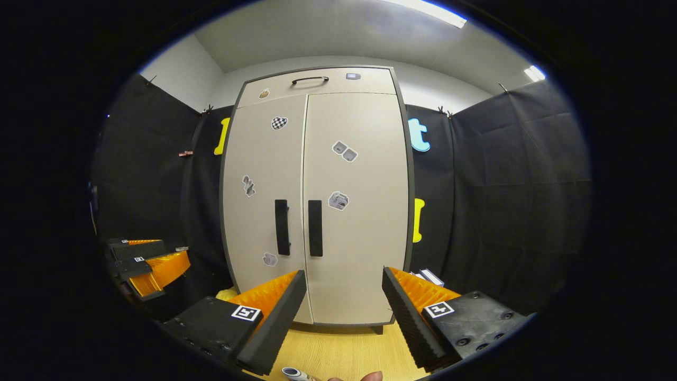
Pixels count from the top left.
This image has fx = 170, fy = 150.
Q: Measure how far pixel column 394, row 194 and pixel column 305, row 305 are from each other.
[A] 20 cm [B] 41 cm
A: [B]
Q: What's the distance from my viewpoint to pixel column 216, row 155?
[A] 161 cm [B] 81 cm
A: [B]
Q: How much extra distance from the camera does pixel column 450, row 196 have compared with pixel column 305, row 305?
[A] 27 cm [B] 17 cm [C] 41 cm [D] 63 cm
A: [D]
